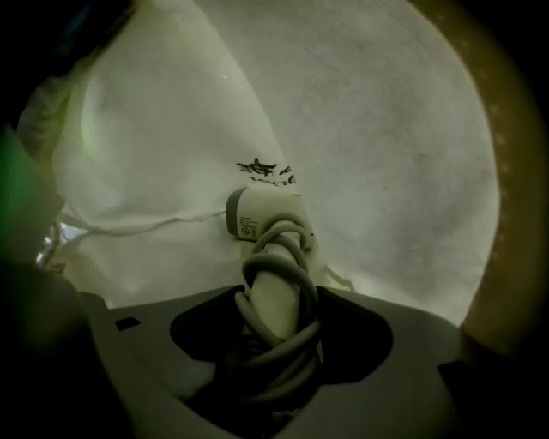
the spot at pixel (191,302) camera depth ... 5.9 cm
